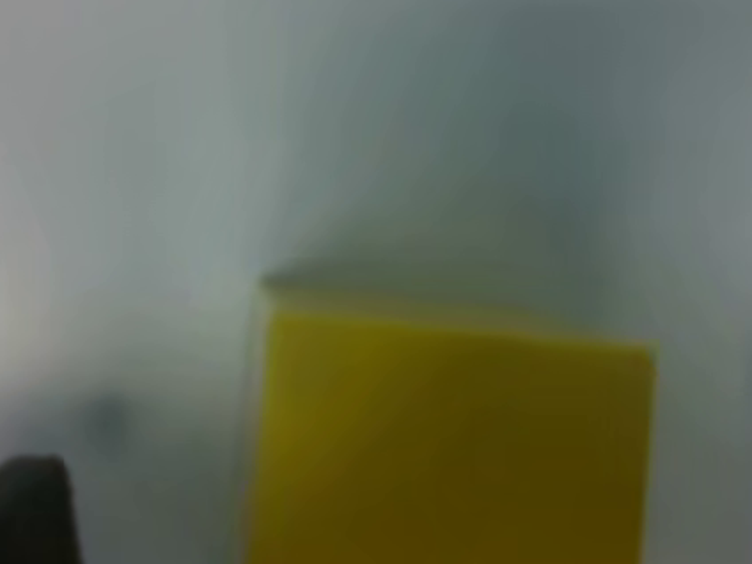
Straight-line distance, gripper fingertips to the yellow cube @ [449, 481]? Reply in plain English. -> About 2.3 centimetres.
